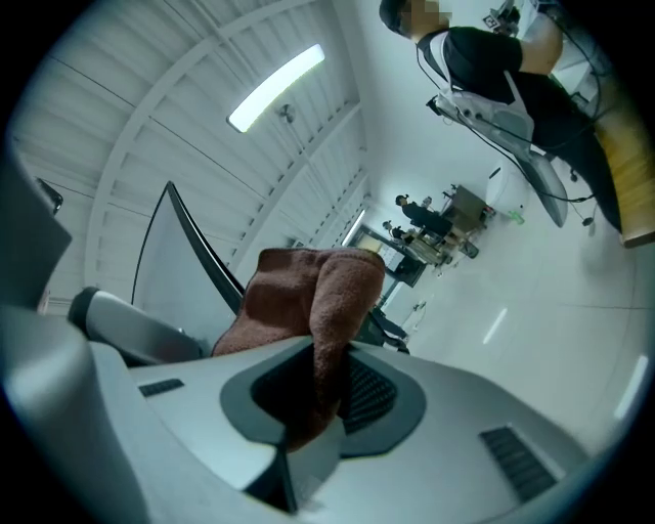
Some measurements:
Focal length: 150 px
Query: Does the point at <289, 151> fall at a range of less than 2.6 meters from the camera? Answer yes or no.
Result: yes
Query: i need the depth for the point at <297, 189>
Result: The distance between the lens and the point at <297, 189> is 2.37 meters.
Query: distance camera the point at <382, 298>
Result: The estimated depth of the point at <382, 298> from the camera is 4.86 meters.
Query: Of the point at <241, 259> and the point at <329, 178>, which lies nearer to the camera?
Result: Of the point at <241, 259> and the point at <329, 178>, the shallower in depth is the point at <241, 259>.
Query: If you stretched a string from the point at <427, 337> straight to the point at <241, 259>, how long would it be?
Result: distance from the point at <427, 337> to the point at <241, 259> is roughly 2.94 meters
